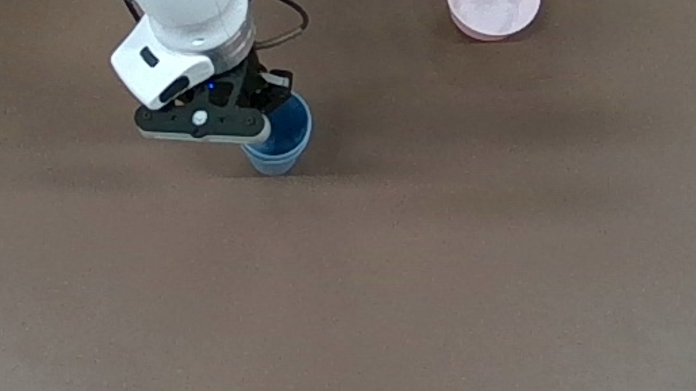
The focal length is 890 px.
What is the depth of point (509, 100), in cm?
113.4
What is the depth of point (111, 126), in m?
1.143
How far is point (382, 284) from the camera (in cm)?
105.8
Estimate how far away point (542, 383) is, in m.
1.014
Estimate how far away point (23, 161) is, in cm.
112.5
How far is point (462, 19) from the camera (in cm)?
116.9
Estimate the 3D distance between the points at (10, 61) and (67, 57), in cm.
7.4
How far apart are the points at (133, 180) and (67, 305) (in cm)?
16.8
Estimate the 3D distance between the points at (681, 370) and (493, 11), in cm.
48.5
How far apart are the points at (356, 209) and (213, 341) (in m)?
0.233
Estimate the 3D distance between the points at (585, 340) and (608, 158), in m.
0.224
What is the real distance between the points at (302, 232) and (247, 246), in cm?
6.9
